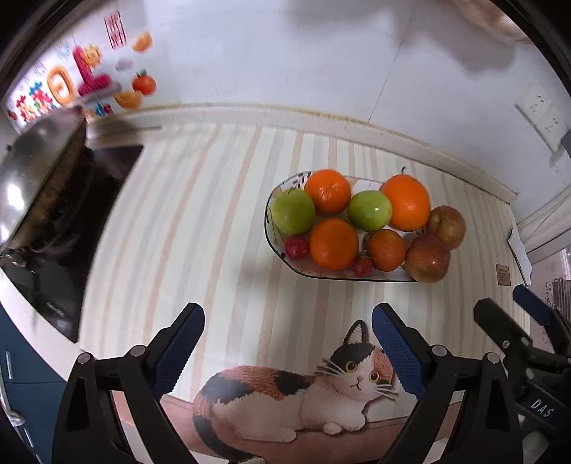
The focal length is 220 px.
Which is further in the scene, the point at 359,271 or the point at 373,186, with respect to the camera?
the point at 373,186

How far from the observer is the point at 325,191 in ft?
0.888

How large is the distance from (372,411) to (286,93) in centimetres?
52.0

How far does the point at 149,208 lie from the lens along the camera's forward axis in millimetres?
305

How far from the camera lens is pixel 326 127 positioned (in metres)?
0.369

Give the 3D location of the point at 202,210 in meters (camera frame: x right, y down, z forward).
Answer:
(-0.126, -0.048, 0.311)

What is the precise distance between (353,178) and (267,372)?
301 mm

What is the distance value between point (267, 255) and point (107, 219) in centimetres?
29.9

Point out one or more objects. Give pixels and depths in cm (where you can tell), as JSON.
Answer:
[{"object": "black stove", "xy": [64, 243]}, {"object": "steel wok", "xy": [39, 171]}, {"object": "patterned plate", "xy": [277, 246], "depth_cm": 26.9}]

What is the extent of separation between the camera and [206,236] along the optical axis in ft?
0.972

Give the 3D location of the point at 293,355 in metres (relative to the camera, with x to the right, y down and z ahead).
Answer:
(0.009, 0.140, 0.248)

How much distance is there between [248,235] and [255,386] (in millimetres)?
204

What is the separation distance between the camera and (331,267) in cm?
25.2

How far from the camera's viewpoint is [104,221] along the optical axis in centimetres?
28.9

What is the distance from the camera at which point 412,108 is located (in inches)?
11.48

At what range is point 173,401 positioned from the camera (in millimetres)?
207

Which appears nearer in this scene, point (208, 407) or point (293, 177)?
point (208, 407)

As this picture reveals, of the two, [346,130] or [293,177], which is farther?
[346,130]
